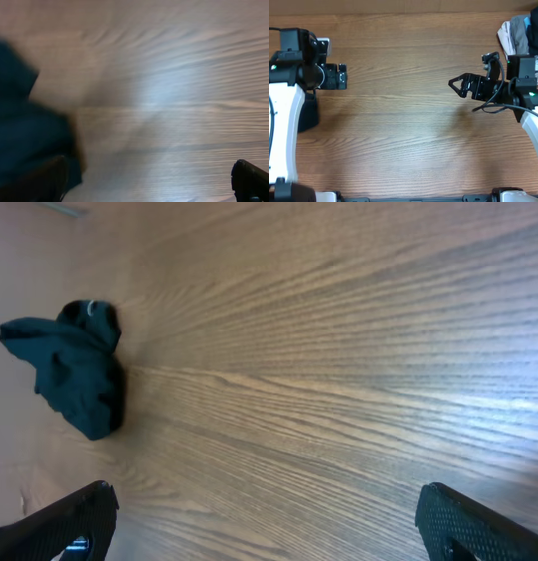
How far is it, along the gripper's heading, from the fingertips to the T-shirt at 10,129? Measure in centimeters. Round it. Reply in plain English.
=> The fingertips would draw even with the T-shirt at 10,129 after a forward move of 14 cm.
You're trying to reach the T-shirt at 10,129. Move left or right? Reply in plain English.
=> To line up with the T-shirt at 10,129, the gripper must shift left.
